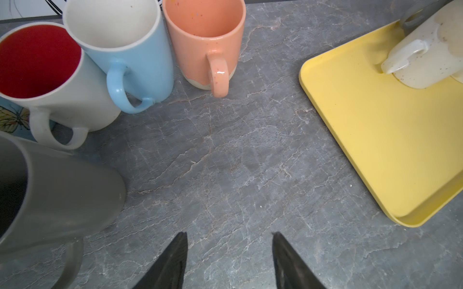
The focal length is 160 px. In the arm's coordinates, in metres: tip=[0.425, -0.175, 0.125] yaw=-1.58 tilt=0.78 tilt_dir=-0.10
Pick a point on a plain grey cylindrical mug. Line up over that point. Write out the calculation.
Plain grey cylindrical mug: pixel (63, 195)
Spot straight below the gripper: (220, 219)
Gap right in the picture ≈ -0.115 m
Gap up in the picture ≈ 0.025 m
Picture right, in the arm's axes = (cos(yaw), sin(yaw)) = (cos(-1.58), sin(-1.58)) = (-0.009, -1.000)
Picture up, in the arm's axes = (-sin(yaw), cos(yaw)) = (1.000, -0.009)
Move = gap right × picture right + gap up × picture up = -0.115 × (-0.009, -1.000) + 0.025 × (1.000, -0.009) = (0.026, 0.115) m
Target = tip + move = (0.425, -0.175) + (0.026, 0.115) = (0.451, -0.060) m
Distance to move = √(0.026² + 0.115²) = 0.118 m
Lined up already (within 0.02 m)? 0.118 ≥ 0.02, so no
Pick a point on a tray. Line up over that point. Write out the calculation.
Tray: pixel (396, 127)
Spot straight below the gripper: (220, 219)
Gap right in the picture ≈ 0.286 m
Gap up in the picture ≈ 0.127 m
Picture right, in the arm's axes = (cos(yaw), sin(yaw)) = (cos(-1.58), sin(-1.58)) = (-0.009, -1.000)
Picture up, in the arm's axes = (-sin(yaw), cos(yaw)) = (1.000, -0.009)
Move = gap right × picture right + gap up × picture up = 0.286 × (-0.009, -1.000) + 0.127 × (1.000, -0.009) = (0.124, -0.287) m
Target = tip + move = (0.425, -0.175) + (0.124, -0.287) = (0.549, -0.462) m
Distance to move = √(0.124² + (-0.287)²) = 0.313 m
Lined up already (within 0.02 m)? 0.313 ≥ 0.02, so no
